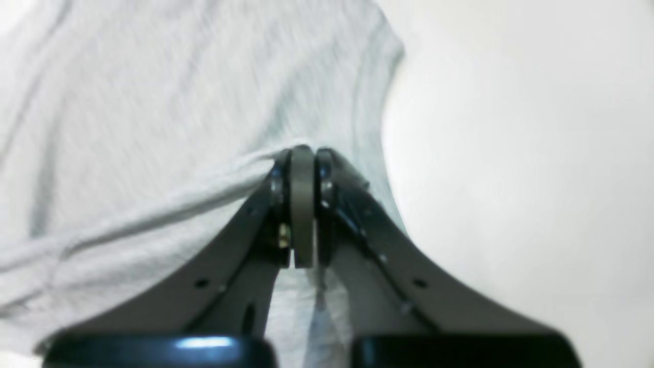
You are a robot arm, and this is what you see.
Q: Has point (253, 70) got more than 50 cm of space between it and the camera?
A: no
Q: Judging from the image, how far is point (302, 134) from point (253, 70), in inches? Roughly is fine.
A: about 3 in
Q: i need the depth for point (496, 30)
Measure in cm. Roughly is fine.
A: about 19 cm
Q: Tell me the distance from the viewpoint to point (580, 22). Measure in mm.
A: about 176 mm
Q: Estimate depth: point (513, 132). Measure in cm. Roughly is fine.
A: about 17 cm
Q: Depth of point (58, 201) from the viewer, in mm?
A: about 227 mm
